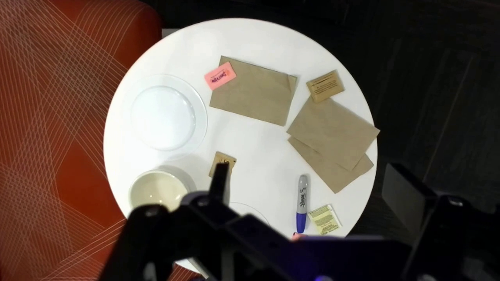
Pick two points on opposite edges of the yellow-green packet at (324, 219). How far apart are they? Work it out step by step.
Real span ~ 5.4 cm
Edges: (314, 225), (336, 214)
Span in the image = sqrt((336 - 314)**2 + (225 - 214)**2) = 25 px
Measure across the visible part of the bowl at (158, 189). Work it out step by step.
Real span ~ 11.9 cm
Edges: (130, 188), (187, 191)
Span in the image = sqrt((187 - 130)**2 + (191 - 188)**2) = 57 px
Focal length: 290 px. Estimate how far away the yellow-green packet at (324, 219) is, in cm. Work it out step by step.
Distance = focal length * real span / span in the image = 290 * 5.4 / 25 = 62.6 cm
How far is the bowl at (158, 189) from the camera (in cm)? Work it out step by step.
Distance = focal length * real span / span in the image = 290 * 11.9 / 57 = 60.5 cm
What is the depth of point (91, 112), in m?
0.863
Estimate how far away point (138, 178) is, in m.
0.586
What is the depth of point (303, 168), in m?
0.634
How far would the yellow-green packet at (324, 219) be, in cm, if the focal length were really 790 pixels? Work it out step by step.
Distance = focal length * real span / span in the image = 790 * 5.4 / 25 = 170.6 cm
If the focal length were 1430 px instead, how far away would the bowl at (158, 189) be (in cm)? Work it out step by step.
Distance = focal length * real span / span in the image = 1430 * 11.9 / 57 = 298.5 cm
